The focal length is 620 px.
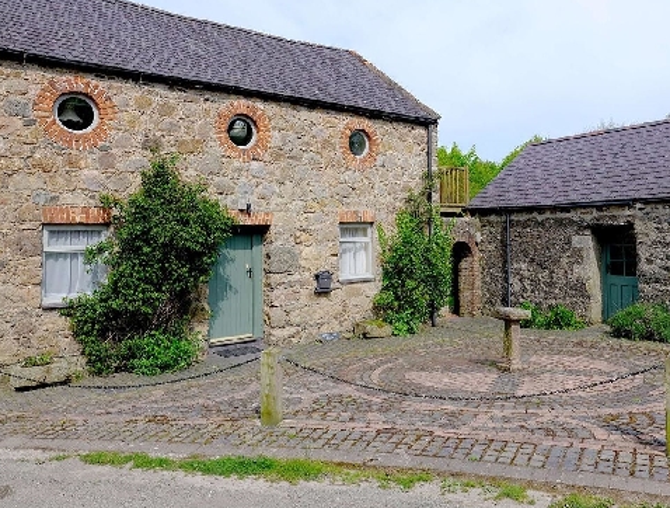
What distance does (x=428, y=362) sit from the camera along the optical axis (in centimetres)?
1080

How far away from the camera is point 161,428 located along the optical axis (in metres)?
7.51

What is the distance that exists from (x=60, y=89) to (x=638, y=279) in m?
12.1

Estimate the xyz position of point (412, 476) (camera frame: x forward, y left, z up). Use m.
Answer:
(5.74, -0.72, -2.01)

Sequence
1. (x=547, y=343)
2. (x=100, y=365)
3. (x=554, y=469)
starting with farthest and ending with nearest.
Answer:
1. (x=547, y=343)
2. (x=100, y=365)
3. (x=554, y=469)

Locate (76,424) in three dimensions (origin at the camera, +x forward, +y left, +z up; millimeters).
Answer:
(7799, 3044, -2002)

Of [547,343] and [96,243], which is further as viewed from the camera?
[547,343]

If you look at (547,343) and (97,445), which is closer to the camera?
(97,445)

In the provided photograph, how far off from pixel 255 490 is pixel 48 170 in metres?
6.78

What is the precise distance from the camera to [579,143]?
56.0 ft

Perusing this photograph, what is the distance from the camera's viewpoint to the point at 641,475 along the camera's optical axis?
5.46 m

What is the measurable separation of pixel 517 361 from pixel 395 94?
301 inches

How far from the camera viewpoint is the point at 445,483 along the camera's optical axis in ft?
18.3

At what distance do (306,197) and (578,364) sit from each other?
6084 mm

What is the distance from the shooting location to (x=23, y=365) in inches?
391

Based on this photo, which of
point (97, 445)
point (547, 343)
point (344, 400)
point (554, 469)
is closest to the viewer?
point (554, 469)

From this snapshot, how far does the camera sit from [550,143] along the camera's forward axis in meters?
18.1

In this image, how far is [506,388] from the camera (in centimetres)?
884

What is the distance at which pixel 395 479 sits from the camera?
570 centimetres

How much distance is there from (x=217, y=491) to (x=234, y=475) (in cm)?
37

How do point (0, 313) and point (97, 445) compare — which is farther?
point (0, 313)

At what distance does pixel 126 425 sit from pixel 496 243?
11516 mm

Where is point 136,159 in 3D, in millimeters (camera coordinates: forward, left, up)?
(10858, 3369, 1640)
